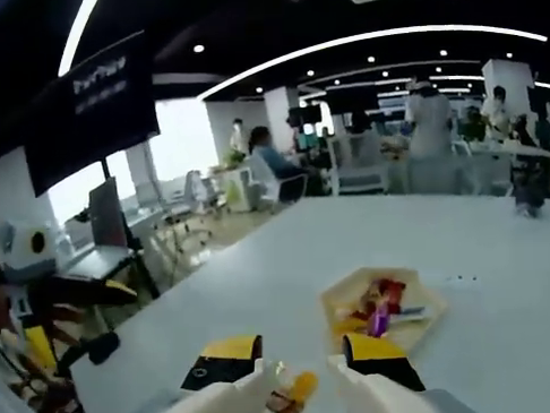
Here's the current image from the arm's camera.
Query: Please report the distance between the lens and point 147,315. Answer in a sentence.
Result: The distance between the lens and point 147,315 is 43.9 centimetres.
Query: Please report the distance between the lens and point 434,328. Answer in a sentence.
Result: The distance between the lens and point 434,328 is 26.7 centimetres.
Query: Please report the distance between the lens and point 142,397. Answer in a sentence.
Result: The distance between the lens and point 142,397 is 22.9 centimetres.
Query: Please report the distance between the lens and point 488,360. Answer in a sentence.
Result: The distance between the lens and point 488,360 is 16.9 centimetres.
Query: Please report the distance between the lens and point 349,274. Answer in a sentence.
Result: The distance between the lens and point 349,274 is 47.0 centimetres.
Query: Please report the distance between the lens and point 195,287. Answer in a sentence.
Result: The distance between the lens and point 195,287 is 52.8 centimetres.
